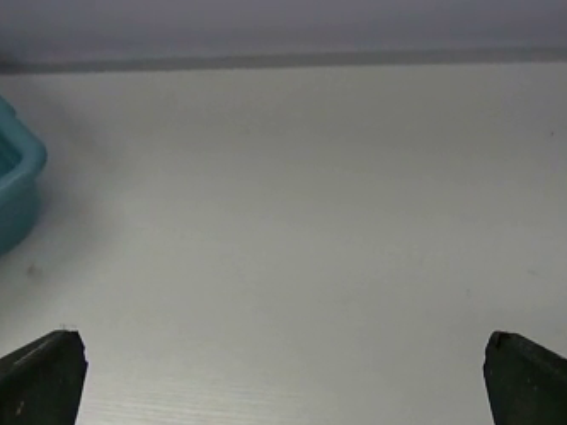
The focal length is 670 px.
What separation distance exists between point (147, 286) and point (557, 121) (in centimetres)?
40.1

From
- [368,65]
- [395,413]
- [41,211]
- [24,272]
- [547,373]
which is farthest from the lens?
[368,65]

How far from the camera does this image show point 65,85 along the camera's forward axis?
754 mm

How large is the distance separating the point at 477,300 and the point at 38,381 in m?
0.45

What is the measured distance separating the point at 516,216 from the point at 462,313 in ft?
0.34

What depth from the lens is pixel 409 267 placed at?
55.6 centimetres

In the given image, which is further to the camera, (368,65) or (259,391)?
(368,65)

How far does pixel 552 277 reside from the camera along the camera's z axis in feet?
1.74

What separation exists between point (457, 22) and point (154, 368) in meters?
0.44

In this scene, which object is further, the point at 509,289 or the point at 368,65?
the point at 368,65

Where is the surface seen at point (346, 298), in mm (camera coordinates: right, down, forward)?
(51, 71, 547)

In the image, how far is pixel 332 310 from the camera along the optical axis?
21.37 inches

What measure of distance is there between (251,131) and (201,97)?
0.252 ft

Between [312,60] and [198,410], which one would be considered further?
[312,60]

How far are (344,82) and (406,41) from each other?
78mm

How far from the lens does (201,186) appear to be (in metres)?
0.64

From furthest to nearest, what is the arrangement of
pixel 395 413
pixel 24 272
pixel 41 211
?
pixel 41 211 → pixel 24 272 → pixel 395 413

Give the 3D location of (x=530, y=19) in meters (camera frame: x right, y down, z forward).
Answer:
(0.239, -0.187, 0.661)

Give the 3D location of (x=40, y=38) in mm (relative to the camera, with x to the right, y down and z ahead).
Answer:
(-271, -194, 756)

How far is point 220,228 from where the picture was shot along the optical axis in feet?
1.99

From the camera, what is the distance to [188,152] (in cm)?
66.7

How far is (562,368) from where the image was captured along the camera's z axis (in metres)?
0.11

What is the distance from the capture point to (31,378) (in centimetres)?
12.1
